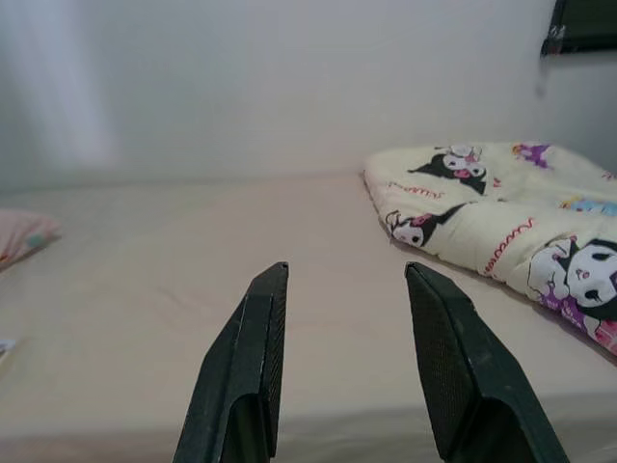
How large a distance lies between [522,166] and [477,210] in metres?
0.46

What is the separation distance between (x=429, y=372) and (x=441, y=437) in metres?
0.01

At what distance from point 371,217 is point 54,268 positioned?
74.3 cm

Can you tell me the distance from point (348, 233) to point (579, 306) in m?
0.47

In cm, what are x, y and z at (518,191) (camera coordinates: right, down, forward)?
(52.3, -9.3, 97.6)

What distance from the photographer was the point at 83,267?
2.829 ft

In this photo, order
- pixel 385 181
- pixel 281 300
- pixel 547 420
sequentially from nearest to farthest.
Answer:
pixel 547 420
pixel 281 300
pixel 385 181

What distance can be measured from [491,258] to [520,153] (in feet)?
1.89

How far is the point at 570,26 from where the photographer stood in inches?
43.06

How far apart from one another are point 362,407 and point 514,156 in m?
0.90

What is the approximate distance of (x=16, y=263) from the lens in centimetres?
88.8

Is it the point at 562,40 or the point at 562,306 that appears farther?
the point at 562,40

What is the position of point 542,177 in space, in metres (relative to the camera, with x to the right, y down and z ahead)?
(0.625, -0.139, 1.043)

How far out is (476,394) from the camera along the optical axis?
6.6cm

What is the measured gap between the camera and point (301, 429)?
1.772 feet

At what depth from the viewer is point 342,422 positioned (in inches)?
21.25

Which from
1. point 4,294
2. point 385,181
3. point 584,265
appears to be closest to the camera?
point 584,265

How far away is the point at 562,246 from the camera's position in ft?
2.08

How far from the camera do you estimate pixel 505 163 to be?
109.9cm

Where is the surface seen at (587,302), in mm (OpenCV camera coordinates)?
(413, 109, 578)

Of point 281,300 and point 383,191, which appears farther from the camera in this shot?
point 383,191

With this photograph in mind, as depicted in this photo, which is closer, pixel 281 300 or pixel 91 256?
pixel 281 300

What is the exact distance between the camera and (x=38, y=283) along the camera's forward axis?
2.717 ft
